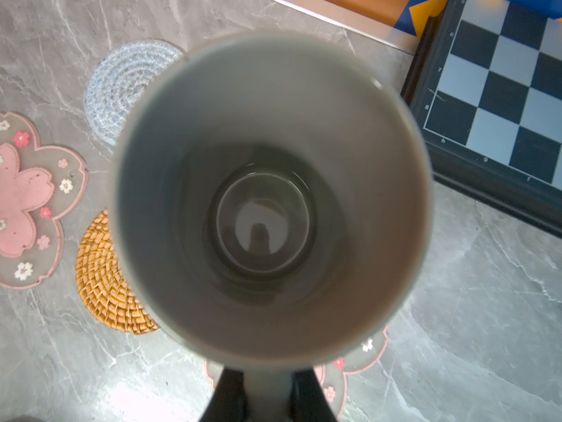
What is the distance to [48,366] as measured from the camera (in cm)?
18.8

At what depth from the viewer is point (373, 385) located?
20.4 centimetres

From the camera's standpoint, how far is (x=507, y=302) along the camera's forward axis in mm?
222

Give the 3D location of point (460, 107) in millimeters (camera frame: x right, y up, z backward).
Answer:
(150, 81, -204)

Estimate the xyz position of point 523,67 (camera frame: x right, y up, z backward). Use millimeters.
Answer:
(209, 115, -213)

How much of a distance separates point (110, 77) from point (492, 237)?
1.272 ft

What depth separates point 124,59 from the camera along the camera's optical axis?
0.221 metres

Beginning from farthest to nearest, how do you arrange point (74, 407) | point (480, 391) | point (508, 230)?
1. point (508, 230)
2. point (480, 391)
3. point (74, 407)

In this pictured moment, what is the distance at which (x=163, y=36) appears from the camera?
0.768 ft

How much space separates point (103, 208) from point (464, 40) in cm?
35.1

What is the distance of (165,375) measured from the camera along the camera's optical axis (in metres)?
0.193

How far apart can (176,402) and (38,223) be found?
0.189 metres

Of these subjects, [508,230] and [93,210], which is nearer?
[93,210]

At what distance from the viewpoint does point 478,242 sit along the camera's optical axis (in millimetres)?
228

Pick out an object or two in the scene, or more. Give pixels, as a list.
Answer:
- tall grey cup (268, 183)

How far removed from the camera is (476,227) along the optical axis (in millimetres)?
229

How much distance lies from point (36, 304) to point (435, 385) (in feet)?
1.132

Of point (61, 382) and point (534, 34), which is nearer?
point (61, 382)
